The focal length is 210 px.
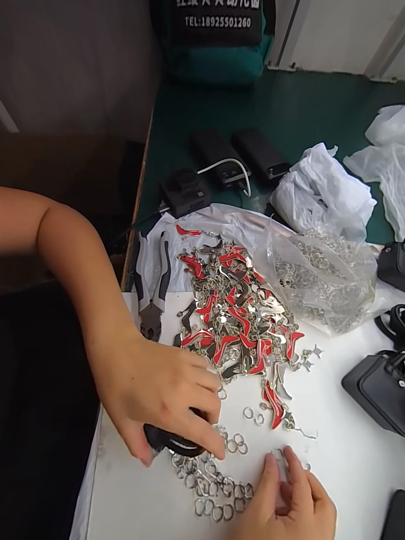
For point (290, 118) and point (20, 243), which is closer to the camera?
point (20, 243)

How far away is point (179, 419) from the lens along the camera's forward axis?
0.19 m

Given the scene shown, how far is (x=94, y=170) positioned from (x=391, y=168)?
3.792 feet

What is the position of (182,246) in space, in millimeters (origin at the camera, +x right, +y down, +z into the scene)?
(-34, -41, 370)

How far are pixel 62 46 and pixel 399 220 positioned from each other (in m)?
1.00

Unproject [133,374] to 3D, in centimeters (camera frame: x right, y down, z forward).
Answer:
(-6.5, 9.9, 20.2)

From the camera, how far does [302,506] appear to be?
0.20 m

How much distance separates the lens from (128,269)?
0.34 metres

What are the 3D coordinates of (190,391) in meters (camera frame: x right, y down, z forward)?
(-0.012, 0.120, 0.211)

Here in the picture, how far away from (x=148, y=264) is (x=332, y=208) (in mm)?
320

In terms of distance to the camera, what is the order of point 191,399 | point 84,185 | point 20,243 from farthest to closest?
point 84,185 > point 20,243 > point 191,399

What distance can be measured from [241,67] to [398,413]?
78.0 cm

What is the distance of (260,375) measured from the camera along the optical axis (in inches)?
11.54

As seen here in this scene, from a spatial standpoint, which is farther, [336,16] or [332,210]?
[336,16]

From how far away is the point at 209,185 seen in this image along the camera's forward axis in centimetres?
40.9

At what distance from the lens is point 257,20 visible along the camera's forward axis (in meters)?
0.47

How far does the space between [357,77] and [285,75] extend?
0.25m

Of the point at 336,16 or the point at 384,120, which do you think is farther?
the point at 336,16

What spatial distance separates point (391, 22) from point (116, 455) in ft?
4.22

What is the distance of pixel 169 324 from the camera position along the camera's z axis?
31.2cm

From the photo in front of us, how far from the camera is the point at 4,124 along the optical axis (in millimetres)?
774

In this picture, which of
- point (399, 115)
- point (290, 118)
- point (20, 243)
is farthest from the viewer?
point (290, 118)

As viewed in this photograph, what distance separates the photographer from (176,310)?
321 mm
